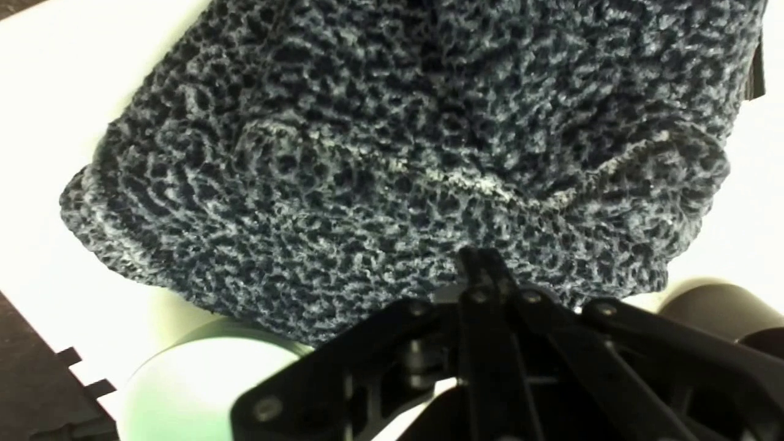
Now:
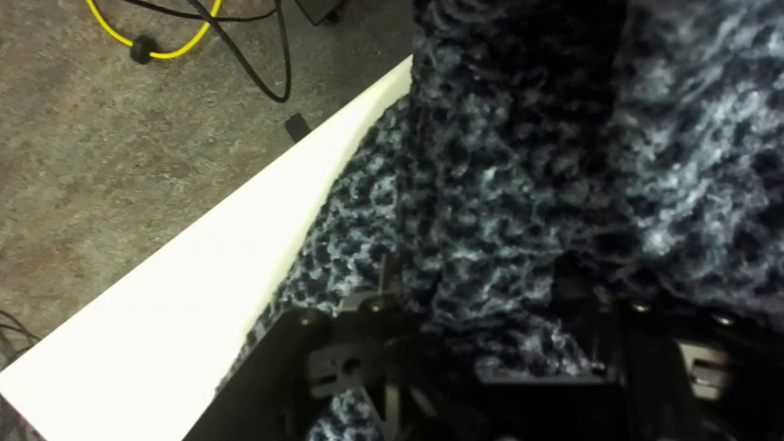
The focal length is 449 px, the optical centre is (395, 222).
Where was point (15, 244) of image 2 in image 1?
out of view
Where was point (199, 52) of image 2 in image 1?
out of view
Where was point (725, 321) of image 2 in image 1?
on the gripper
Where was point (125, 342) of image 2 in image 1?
[12, 79]
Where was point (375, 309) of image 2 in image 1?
on the gripper
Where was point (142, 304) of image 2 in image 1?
[39, 43]
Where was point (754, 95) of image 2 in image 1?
out of view
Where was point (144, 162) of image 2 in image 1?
out of view
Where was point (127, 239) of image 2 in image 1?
out of view
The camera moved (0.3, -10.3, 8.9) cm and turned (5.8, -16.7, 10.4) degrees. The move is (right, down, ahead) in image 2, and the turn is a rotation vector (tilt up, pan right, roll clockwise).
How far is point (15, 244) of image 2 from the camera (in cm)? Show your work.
Match in image 1: out of view, so can't triangulate
Depth by eye ≈ 122.5 cm
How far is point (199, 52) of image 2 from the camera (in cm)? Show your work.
Match in image 1: out of view, so can't triangulate
Depth by eye ≈ 101.7 cm
